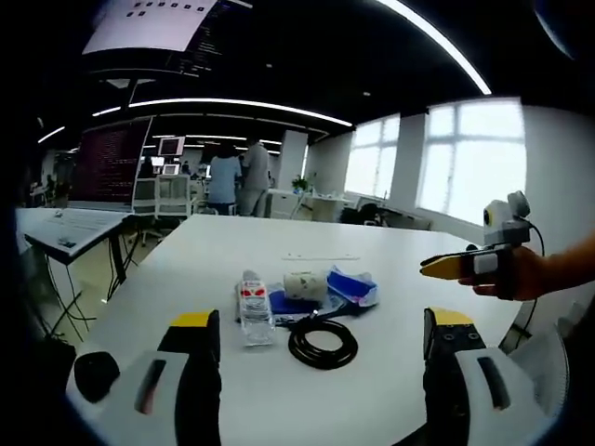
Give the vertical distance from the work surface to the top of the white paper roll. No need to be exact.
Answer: 7 cm
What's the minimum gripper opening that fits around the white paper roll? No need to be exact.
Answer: 6 cm
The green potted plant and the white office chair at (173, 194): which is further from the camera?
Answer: the green potted plant
